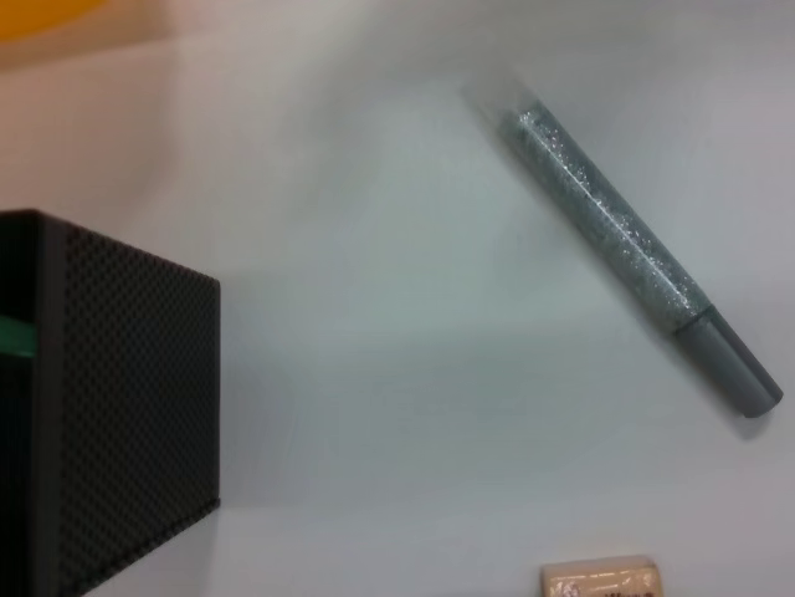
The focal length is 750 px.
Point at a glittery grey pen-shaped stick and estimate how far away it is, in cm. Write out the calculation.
Position in the image: (640, 258)
Opposite edges: (482, 72), (766, 413)
Apparent size = √((766 − 482)² + (413 − 72)²) = 444 px
Real size ≈ 13.1 cm
Depth = focal length × real size ÷ apparent size = 750 × 13.1 ÷ 444 = 22.1 cm
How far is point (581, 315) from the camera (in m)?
0.229
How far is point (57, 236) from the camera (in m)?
0.135
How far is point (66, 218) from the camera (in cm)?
24.7
